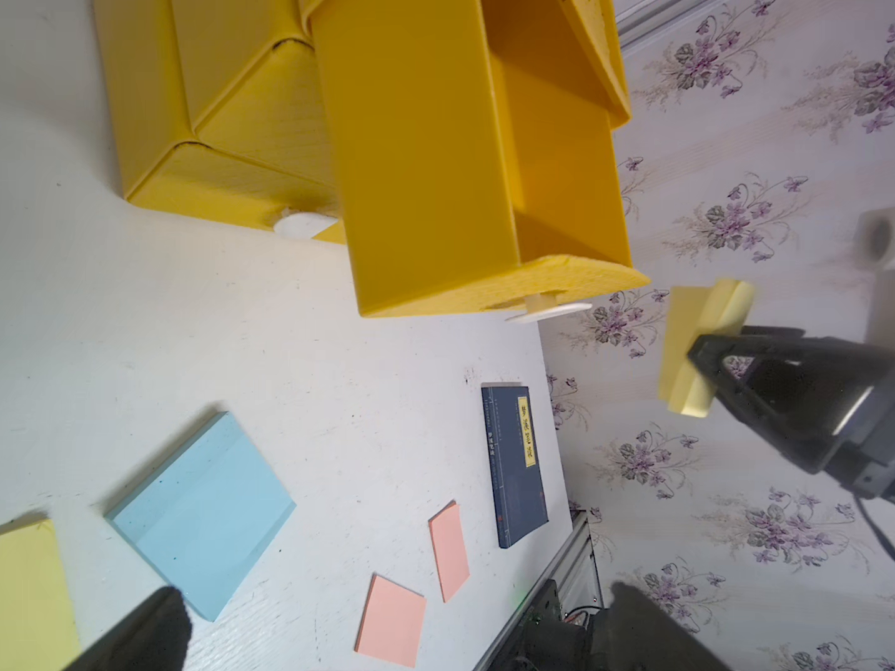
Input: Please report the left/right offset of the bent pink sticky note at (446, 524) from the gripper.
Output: 3.9 centimetres to the right.
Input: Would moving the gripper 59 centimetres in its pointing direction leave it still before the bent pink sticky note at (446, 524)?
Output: No.
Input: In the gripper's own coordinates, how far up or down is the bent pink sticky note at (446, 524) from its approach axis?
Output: 24.0 centimetres down.
